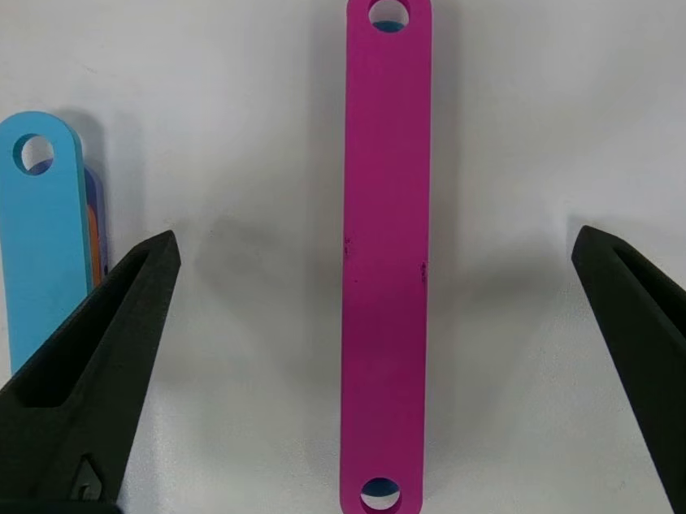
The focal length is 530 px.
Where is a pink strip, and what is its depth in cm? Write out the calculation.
Pixel: (385, 256)
Endpoints: (343, 253), (428, 254)
Span in pixels = √((428 - 343)² + (254 - 253)²) = 85 px
True span ≈ 1.9 cm
Distance from the camera = focal length × true span / span in pixels = 530 × 1.9 / 85 = 11.8 cm
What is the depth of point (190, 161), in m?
0.133
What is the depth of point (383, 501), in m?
0.131
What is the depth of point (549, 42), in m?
0.129
